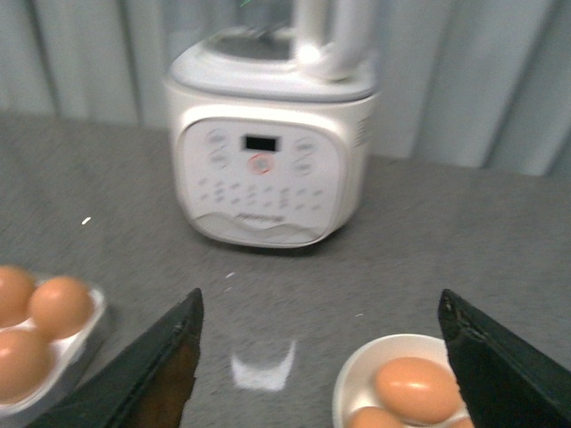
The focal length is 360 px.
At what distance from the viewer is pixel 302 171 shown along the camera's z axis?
30.5 centimetres

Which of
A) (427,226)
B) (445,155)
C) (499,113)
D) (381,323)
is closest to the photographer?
(381,323)

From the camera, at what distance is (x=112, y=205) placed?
45.0 cm

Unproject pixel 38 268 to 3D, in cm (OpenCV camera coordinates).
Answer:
(-25.0, 5.1, 35.6)

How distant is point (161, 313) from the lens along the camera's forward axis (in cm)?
31.7

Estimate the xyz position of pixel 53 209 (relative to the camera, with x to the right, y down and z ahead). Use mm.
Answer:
(-290, -11, 438)

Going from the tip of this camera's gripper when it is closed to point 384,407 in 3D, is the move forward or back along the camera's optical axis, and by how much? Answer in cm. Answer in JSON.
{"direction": "forward", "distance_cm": 13.5}

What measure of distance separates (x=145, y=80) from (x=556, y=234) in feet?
2.050

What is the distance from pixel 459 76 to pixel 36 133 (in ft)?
2.298

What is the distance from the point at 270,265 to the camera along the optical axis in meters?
0.371

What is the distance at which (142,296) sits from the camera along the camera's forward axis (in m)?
0.332

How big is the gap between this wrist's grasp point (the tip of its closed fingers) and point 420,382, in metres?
0.175

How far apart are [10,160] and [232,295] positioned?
446 mm

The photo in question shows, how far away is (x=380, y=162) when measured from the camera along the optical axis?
575 millimetres

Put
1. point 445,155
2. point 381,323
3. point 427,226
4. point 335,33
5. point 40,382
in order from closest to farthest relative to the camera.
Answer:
point 40,382, point 335,33, point 381,323, point 427,226, point 445,155

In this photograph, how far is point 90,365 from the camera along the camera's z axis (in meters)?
0.273

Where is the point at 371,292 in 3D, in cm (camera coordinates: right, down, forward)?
(8.3, 7.2, 34.5)

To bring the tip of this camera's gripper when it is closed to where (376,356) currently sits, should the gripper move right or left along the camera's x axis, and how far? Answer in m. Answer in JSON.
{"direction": "right", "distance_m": 0.054}

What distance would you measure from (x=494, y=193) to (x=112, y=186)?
1.774ft

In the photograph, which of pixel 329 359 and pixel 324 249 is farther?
pixel 324 249

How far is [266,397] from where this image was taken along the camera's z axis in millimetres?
260

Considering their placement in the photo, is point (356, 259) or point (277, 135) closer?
point (277, 135)

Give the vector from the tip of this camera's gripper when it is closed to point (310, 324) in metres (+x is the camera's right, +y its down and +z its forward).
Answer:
(0.013, 0.071, 0.213)

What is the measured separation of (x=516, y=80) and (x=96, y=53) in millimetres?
618

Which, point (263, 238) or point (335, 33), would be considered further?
point (263, 238)

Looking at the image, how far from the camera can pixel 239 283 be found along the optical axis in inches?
13.79

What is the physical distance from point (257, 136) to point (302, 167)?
0.045 m
